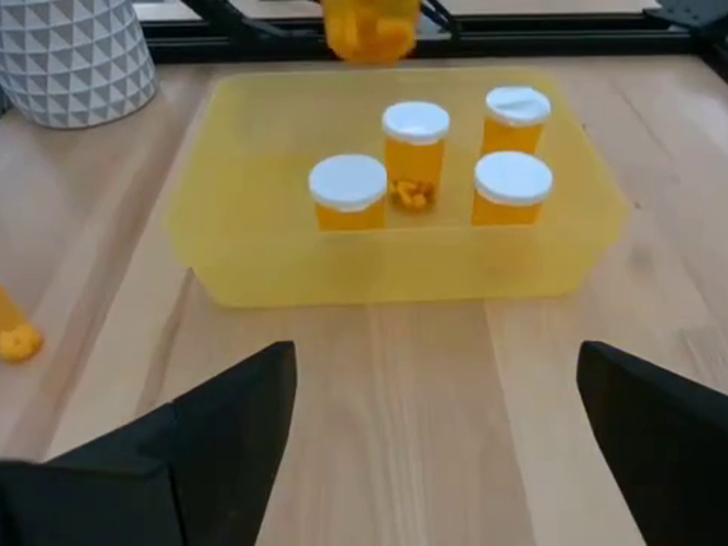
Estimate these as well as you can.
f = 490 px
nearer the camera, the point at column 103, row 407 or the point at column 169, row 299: the point at column 103, row 407
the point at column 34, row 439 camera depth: 26cm
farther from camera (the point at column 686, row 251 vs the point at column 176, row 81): the point at column 176, row 81
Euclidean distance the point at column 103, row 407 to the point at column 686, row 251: 38cm
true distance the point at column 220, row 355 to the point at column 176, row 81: 36cm
